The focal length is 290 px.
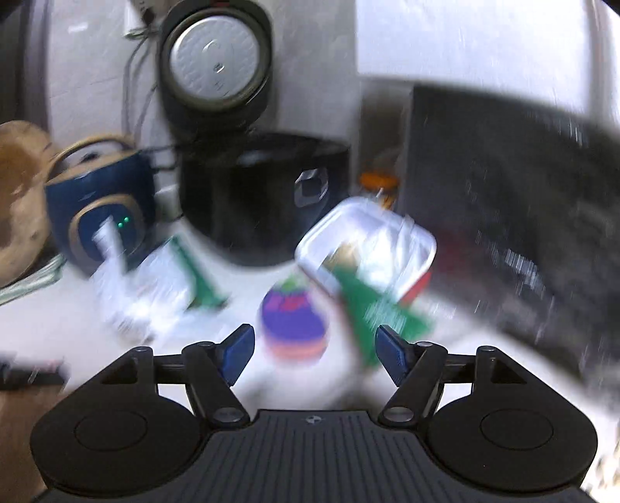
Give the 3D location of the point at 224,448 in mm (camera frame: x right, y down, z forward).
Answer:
(-16, 35, 44)

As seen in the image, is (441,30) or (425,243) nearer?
(441,30)

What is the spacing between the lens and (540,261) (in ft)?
0.704

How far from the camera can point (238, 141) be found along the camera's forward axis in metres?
0.576

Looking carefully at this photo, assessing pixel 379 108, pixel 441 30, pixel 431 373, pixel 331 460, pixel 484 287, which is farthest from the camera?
pixel 379 108

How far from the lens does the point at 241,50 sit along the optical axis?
0.485m

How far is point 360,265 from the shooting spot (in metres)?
0.364

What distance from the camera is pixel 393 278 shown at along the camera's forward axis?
0.323m

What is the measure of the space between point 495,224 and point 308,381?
0.827 ft

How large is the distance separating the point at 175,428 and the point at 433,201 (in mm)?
322

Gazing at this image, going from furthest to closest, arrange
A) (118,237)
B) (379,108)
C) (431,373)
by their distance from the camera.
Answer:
(379,108)
(118,237)
(431,373)

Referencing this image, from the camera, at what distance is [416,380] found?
70mm

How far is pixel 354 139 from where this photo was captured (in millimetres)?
538

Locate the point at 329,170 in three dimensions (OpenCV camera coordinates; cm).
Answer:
(2.6, -13.9, 42.3)

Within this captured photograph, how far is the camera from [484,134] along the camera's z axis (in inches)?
8.62

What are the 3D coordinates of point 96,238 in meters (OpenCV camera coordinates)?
(-0.322, -0.034, 0.339)

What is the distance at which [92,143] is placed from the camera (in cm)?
38.9

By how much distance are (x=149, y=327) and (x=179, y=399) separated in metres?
0.113

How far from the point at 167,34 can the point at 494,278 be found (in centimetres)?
66.4

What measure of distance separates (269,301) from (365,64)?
29.8 cm

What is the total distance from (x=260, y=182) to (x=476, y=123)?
10.62 inches

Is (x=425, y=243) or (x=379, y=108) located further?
(x=379, y=108)
